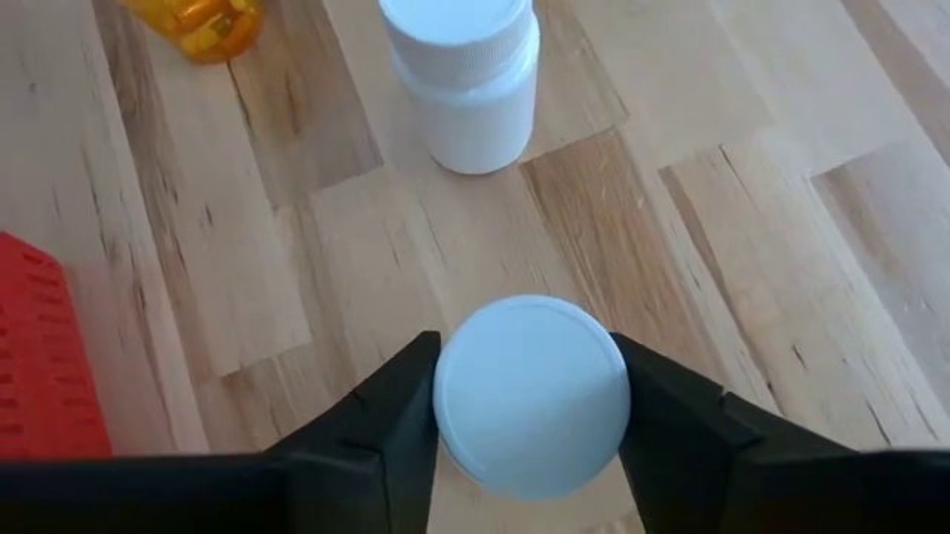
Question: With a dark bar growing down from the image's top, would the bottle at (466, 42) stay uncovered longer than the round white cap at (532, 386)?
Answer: no

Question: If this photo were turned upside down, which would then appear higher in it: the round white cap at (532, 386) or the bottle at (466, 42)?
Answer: the round white cap

